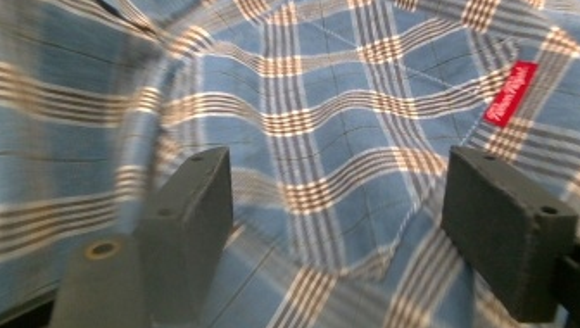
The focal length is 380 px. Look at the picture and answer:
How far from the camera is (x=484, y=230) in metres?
0.079

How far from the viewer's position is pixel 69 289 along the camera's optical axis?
0.054 m

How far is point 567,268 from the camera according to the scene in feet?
0.205

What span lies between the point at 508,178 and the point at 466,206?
12mm

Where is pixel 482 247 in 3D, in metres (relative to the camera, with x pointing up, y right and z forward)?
(-0.018, 0.041, 0.079)

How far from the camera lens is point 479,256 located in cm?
8.1

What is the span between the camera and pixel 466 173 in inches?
3.34

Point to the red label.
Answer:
[513,94]

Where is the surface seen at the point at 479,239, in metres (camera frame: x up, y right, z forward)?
(-0.016, 0.041, 0.081)

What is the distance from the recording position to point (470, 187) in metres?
0.084

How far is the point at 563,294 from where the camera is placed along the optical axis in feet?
0.208

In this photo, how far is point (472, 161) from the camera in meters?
0.085
